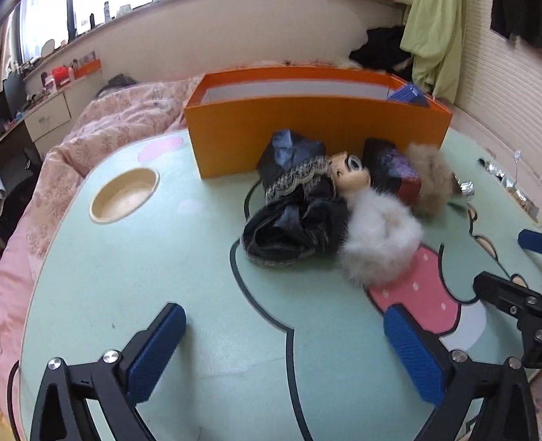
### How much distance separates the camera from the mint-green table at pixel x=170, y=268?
5.2 inches.

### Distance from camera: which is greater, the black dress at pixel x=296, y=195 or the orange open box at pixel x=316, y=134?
The orange open box.

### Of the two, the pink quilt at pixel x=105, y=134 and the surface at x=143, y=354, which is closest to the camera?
The surface at x=143, y=354.

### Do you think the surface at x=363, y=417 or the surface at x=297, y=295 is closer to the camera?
The surface at x=363, y=417.

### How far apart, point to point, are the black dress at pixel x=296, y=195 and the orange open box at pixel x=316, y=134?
2.9 inches.

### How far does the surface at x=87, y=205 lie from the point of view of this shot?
7.4 inches.

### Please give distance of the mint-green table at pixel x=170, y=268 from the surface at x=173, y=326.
1.9 inches.

